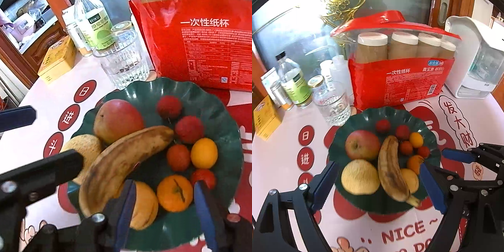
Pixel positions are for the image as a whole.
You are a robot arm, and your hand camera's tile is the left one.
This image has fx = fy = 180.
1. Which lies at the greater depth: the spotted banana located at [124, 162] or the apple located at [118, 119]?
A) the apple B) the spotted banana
A) the apple
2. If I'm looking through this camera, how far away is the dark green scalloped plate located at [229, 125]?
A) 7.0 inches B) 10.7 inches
A) 7.0 inches
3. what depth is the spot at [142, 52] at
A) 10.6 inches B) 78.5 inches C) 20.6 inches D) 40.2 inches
A) 10.6 inches
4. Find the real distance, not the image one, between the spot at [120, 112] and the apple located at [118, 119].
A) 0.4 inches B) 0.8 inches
A) 0.4 inches
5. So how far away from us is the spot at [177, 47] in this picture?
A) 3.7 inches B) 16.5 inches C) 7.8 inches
C) 7.8 inches
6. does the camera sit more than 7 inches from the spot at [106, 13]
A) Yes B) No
A) Yes
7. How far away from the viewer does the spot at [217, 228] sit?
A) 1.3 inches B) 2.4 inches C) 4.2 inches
B) 2.4 inches
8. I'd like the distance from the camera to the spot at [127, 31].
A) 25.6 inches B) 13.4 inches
B) 13.4 inches
